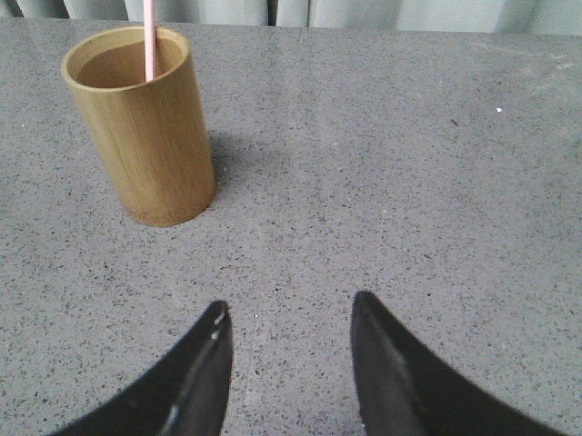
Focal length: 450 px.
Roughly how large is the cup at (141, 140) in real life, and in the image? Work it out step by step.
True span ≈ 14.5 cm
Edge pixels: (119, 28), (159, 225)
Span in the image = √((159 - 119)² + (225 - 28)²) = 201 px
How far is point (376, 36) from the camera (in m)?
0.564
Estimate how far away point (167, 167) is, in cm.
31.4
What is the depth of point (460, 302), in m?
0.311
